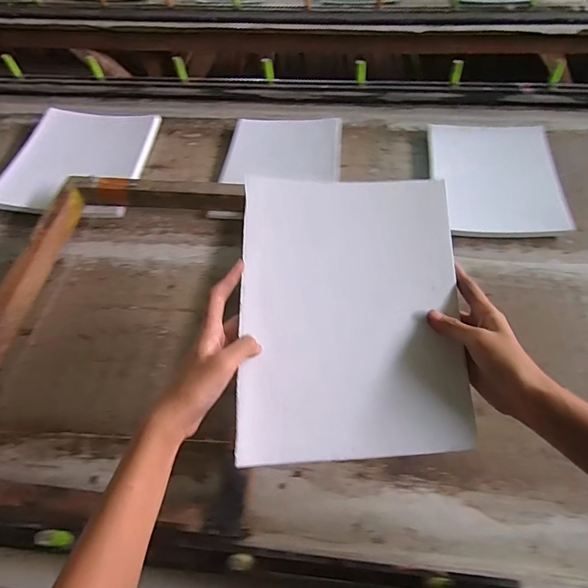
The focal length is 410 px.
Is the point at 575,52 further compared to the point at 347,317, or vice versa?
the point at 575,52

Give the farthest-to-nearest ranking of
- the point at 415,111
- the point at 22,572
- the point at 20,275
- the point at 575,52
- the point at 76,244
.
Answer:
the point at 575,52 > the point at 415,111 > the point at 76,244 > the point at 20,275 > the point at 22,572

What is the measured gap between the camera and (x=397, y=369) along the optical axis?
14.84 inches

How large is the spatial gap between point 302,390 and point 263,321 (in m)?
0.07

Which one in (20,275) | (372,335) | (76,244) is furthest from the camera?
(76,244)

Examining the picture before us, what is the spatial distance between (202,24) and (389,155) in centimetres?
75.3

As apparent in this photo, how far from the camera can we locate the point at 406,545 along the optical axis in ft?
1.37

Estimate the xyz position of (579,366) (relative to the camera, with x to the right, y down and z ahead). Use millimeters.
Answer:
(386, 99, 533)

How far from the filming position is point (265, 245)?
0.39m

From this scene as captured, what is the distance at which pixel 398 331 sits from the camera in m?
0.39

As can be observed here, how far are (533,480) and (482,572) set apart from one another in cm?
11.9

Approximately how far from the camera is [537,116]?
78.8 cm

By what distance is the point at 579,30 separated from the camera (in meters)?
1.01

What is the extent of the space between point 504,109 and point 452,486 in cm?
73.1

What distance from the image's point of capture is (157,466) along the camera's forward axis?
302mm

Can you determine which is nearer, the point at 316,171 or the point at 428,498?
the point at 428,498

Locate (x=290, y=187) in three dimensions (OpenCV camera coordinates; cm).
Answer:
(-0.3, -10.6, 41.3)

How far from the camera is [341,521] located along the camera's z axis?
0.44m

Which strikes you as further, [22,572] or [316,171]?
[316,171]

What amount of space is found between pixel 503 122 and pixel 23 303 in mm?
913

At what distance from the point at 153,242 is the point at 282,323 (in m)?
0.40

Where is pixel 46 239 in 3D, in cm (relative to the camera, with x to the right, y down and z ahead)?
(-38.2, -8.2, 64.9)

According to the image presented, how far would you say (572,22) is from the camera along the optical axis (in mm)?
1004
